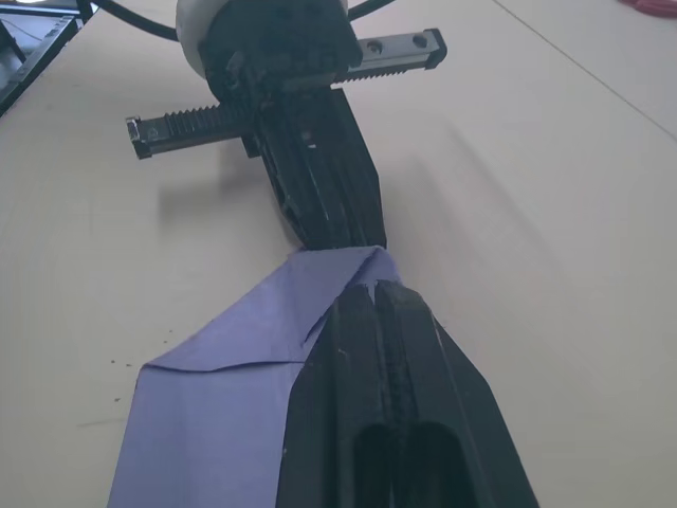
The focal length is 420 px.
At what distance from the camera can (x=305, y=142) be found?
145mm

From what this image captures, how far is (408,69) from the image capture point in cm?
16.0

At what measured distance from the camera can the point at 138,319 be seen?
0.143 metres

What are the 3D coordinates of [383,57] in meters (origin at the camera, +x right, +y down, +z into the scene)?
(0.016, -0.070, 0.148)

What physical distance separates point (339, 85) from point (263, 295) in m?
0.157

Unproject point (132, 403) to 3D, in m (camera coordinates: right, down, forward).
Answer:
(-0.060, 0.045, 0.120)

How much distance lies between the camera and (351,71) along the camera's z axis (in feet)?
0.464

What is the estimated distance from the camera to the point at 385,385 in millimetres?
65

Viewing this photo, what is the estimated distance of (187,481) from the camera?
0.104 metres

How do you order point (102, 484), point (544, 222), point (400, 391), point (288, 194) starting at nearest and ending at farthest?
point (400, 391)
point (102, 484)
point (288, 194)
point (544, 222)

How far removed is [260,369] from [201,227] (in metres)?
0.075

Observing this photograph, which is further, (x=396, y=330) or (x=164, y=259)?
(x=164, y=259)

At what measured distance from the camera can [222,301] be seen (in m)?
0.146

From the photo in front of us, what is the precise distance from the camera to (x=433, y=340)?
0.071 m

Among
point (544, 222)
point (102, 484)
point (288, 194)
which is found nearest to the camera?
point (102, 484)

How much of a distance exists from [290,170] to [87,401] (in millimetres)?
96

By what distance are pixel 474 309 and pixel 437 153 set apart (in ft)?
0.328

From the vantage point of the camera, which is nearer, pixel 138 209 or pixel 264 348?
pixel 264 348

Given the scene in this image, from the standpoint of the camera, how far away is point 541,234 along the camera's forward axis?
7.43 inches

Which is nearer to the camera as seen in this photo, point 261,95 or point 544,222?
point 261,95

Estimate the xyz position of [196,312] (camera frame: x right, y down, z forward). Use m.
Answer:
(-0.049, 0.021, 0.143)

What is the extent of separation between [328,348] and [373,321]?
0.010 meters

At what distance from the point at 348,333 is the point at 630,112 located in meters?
0.290
